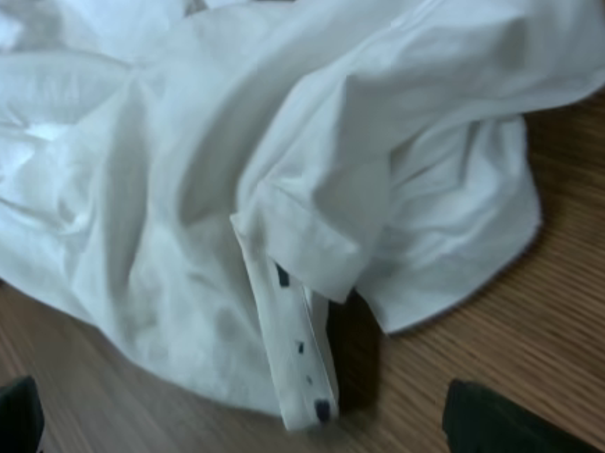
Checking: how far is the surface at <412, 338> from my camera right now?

0.173 metres.

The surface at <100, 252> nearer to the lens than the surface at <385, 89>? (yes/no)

No.

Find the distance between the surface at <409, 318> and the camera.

0.174 metres.

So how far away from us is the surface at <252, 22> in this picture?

0.192 metres.

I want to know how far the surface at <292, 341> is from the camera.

0.163 metres.

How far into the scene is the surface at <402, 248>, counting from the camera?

0.163 metres.

